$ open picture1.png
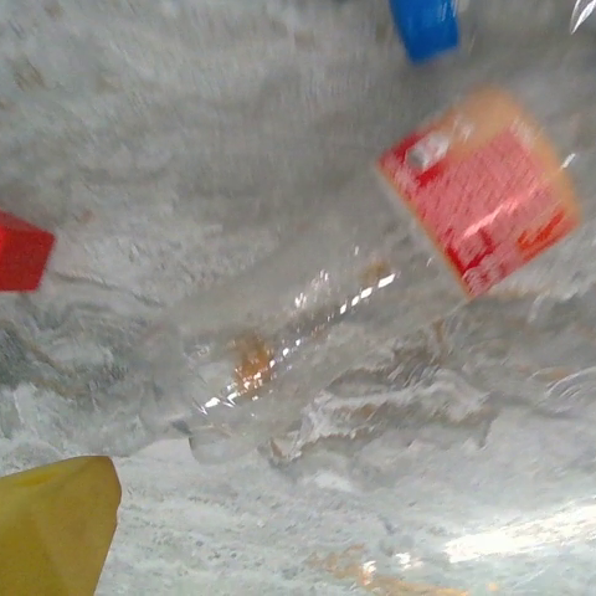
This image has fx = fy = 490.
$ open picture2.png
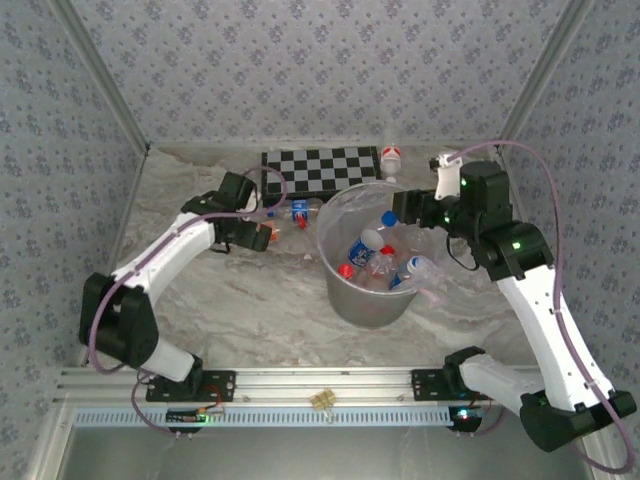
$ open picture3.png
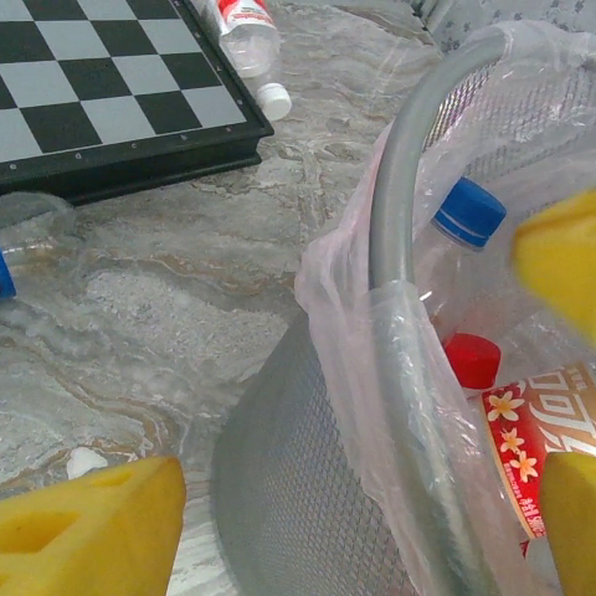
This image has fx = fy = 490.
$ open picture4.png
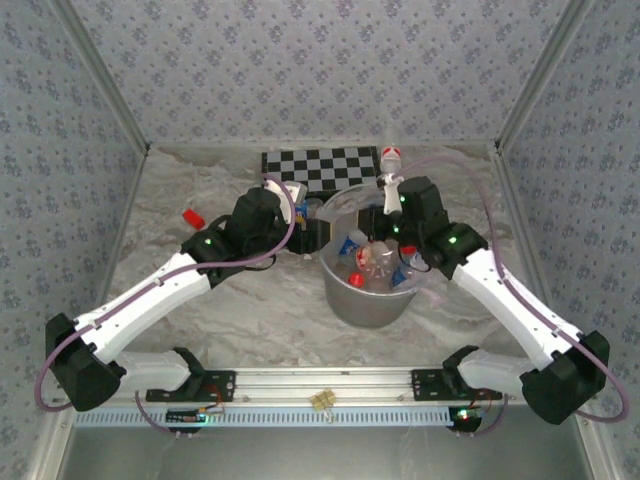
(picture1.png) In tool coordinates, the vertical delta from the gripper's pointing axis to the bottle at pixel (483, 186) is 0.039m up.
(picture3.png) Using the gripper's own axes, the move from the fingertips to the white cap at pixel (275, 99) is 0.076m to the left, 0.045m up and 0.405m forward.
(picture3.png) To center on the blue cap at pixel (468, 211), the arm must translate right.
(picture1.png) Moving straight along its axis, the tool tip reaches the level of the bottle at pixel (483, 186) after 0.078m.
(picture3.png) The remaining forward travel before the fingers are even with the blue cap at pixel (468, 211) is 0.129m.
